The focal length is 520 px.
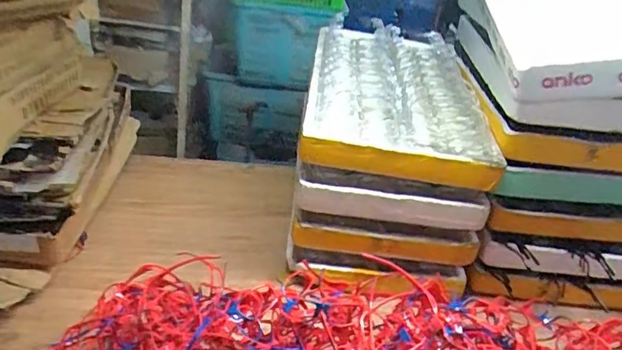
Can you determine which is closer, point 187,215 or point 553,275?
point 553,275

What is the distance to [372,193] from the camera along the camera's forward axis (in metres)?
0.943

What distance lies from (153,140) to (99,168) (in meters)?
1.012

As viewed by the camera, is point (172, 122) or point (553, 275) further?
point (172, 122)

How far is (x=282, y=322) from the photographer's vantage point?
2.574 ft

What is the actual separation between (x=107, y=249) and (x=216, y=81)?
1.300 m

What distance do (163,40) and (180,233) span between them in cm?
100.7

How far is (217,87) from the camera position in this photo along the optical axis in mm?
2262

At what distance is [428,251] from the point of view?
101.5 centimetres

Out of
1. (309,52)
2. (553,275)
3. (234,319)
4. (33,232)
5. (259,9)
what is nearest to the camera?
(234,319)

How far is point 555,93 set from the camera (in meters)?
0.729

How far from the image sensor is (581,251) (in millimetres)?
1028

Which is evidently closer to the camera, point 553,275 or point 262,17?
point 553,275

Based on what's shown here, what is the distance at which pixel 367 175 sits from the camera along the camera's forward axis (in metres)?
0.930

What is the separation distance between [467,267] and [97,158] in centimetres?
77.4

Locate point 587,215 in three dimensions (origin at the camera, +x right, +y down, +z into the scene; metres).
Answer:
(0.538, 0.078, 1.008)

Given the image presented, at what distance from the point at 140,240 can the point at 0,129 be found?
405 mm

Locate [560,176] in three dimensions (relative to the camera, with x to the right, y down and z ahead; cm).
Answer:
(46.5, 0.3, 96.6)

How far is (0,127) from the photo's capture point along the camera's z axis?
78.0 cm

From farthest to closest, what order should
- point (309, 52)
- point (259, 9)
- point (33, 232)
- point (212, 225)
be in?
point (309, 52) → point (259, 9) → point (212, 225) → point (33, 232)

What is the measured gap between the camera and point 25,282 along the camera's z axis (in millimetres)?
902

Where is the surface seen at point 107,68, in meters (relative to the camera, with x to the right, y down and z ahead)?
(-0.437, -0.229, 1.114)

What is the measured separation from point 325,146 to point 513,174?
0.349 m
